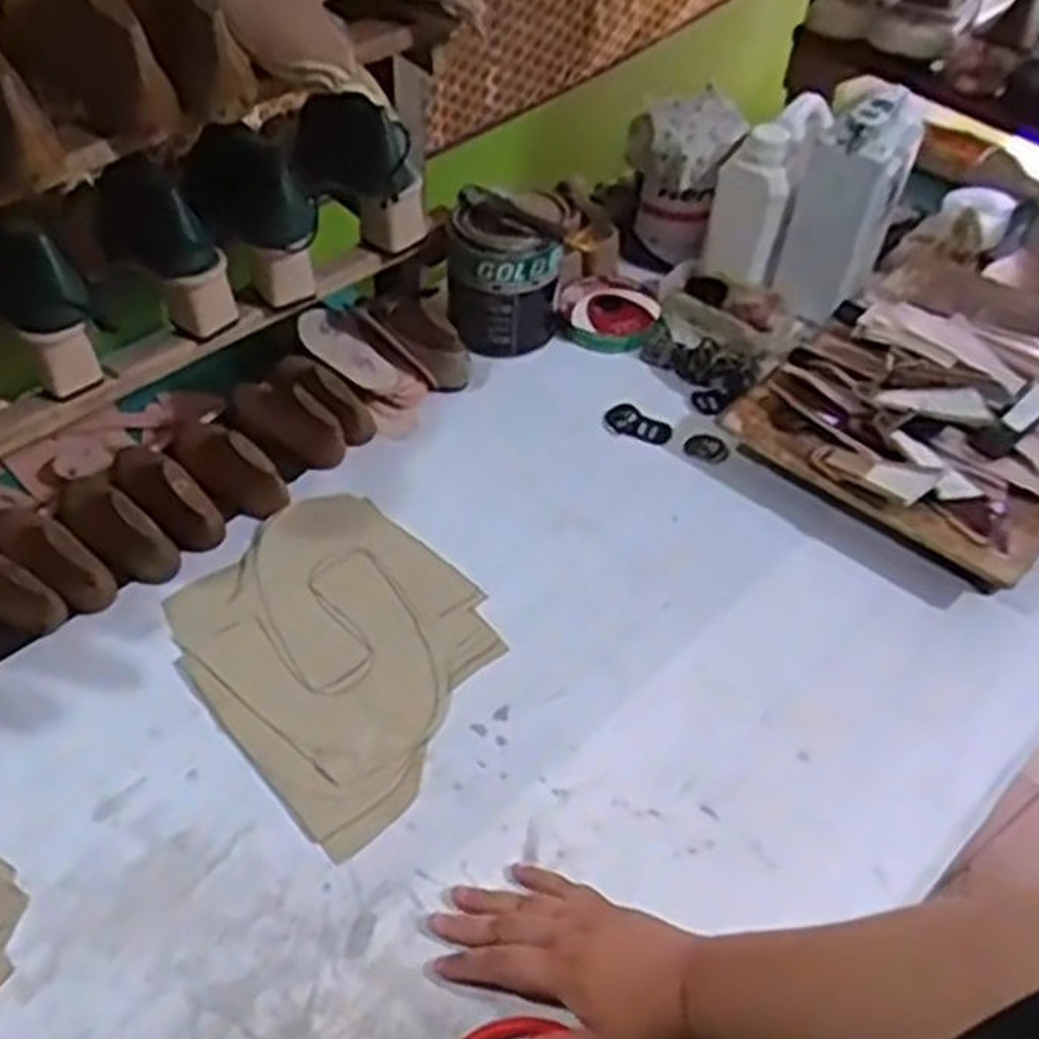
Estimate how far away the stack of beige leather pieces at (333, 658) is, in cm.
78.9
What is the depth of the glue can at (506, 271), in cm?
98.0
